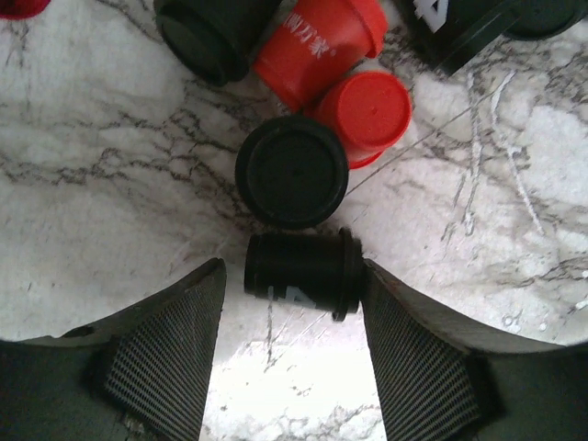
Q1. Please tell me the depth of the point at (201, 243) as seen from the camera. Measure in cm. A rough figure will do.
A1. 15

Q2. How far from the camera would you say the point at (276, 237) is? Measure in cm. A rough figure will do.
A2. 14

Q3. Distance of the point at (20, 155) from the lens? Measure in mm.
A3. 135

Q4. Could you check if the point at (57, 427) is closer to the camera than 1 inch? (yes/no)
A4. No

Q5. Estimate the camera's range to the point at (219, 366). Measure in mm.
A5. 159

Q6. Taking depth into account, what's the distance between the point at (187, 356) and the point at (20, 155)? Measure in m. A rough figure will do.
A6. 0.10

